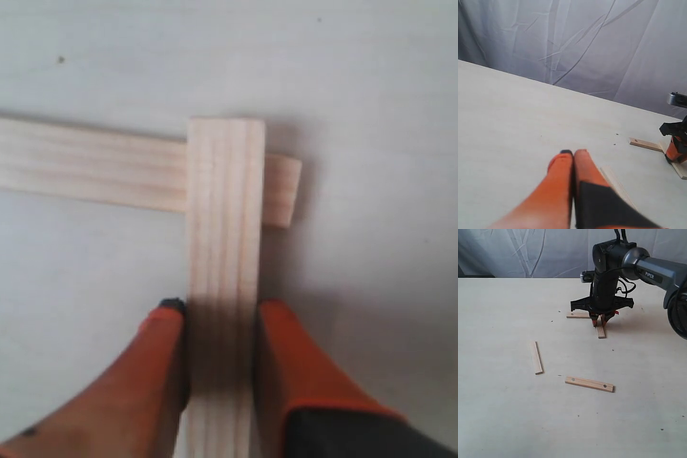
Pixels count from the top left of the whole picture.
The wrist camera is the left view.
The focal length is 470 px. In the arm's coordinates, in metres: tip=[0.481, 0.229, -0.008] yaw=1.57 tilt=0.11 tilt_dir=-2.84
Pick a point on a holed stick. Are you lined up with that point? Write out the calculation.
Holed stick: pixel (53, 156)
Spot straight below the gripper: (222, 333)
Offset right in the picture: about -0.042 m
Offset up in the picture: about 0.044 m
Picture right, in the arm's axes = (cos(yaw), sin(yaw)) = (cos(1.57), sin(1.57)) = (0.001, 1.000)
Picture up, in the arm's axes = (-sin(yaw), cos(yaw)) = (-1.000, 0.001)
Move = offset right * picture right + offset up * picture up = -0.042 * (0.001, 1.000) + 0.044 * (-1.000, 0.001) = (-0.044, -0.042) m
Target = tip + move = (0.481, 0.229) + (-0.044, -0.042) = (0.437, 0.187) m
Length of the move = sqrt((-0.044)^2 + (-0.042)^2) = 0.061 m
Lined up (within 0.02 m)? 0.061 >= 0.02, so no
